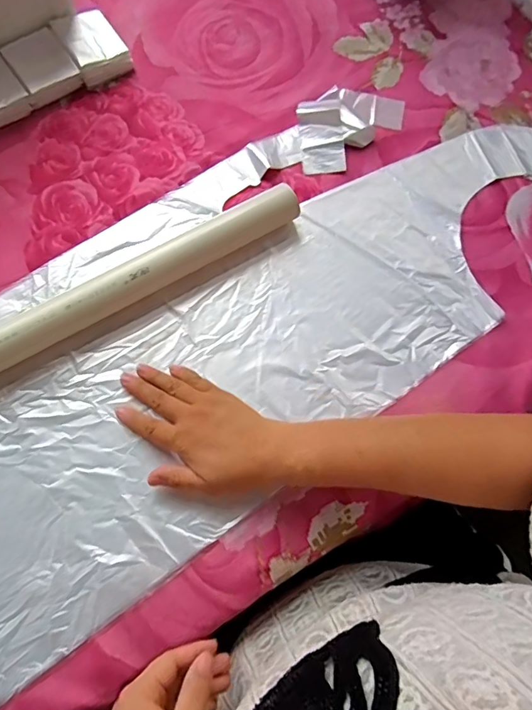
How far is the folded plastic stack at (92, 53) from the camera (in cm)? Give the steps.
Edge pixels: (76, 14), (114, 80)
True size ≈ 9.4 cm
Size in the image = √((114 − 76)² + (80 − 14)²) = 76 px
Focal length ≈ 460 px
Distance from the camera = focal length × true size / size in the image = 460 × 9.4 / 76 = 56.9 cm
